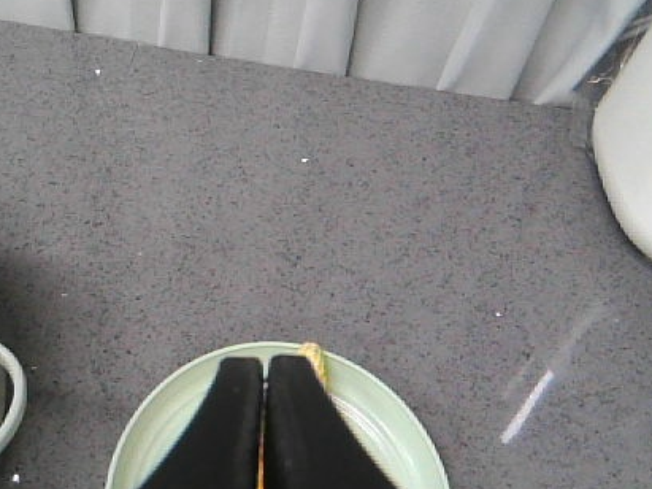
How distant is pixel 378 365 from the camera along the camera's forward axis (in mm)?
547

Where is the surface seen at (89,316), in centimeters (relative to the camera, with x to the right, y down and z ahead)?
(-16.1, 5.0, 53.0)

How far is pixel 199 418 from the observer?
95mm

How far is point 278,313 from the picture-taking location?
558 millimetres

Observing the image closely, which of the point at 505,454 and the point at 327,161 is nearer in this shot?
the point at 505,454

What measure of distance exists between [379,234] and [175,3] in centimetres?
27.2

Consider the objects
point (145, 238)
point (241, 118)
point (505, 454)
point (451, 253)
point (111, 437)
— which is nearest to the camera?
point (111, 437)

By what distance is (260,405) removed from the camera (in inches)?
3.90

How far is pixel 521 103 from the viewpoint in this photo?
0.751 metres

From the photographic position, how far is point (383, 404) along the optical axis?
503mm

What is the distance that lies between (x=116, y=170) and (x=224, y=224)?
100 mm

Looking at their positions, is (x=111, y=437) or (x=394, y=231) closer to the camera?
(x=111, y=437)

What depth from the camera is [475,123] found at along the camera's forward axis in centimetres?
72.6

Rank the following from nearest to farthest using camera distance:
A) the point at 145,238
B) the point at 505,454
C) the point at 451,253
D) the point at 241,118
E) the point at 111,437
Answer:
1. the point at 111,437
2. the point at 505,454
3. the point at 145,238
4. the point at 451,253
5. the point at 241,118

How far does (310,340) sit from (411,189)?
0.179 m

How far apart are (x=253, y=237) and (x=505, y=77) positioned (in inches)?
11.62

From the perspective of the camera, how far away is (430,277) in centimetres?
60.6

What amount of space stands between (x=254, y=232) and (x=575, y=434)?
0.866 ft

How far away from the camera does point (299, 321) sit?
55.7 centimetres

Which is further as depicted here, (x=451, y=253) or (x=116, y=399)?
(x=451, y=253)

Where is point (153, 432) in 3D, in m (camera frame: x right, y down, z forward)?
(-0.103, 0.113, 0.469)

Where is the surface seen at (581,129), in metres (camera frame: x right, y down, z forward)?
(0.228, -0.104, 0.724)

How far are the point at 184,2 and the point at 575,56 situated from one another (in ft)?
1.135
